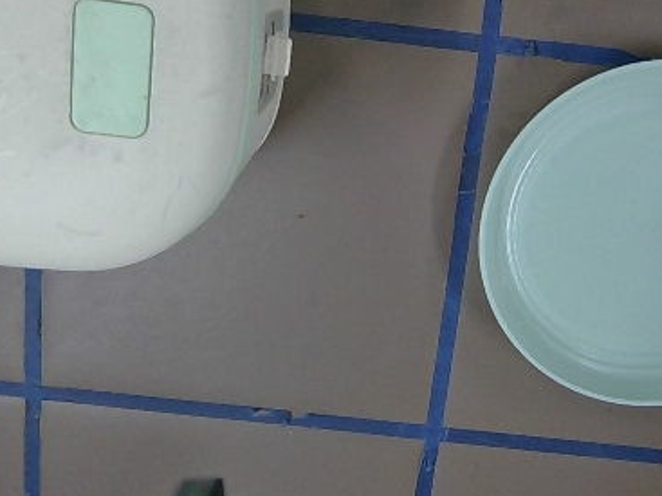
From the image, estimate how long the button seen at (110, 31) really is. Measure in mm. Along its longest axis, the button seen at (110, 31) measures 43 mm.
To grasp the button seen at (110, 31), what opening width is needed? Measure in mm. In reality, the button seen at (110, 31) is 25 mm wide.
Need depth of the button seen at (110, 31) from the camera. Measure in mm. The photo places the button seen at (110, 31) at a depth of 271 mm.
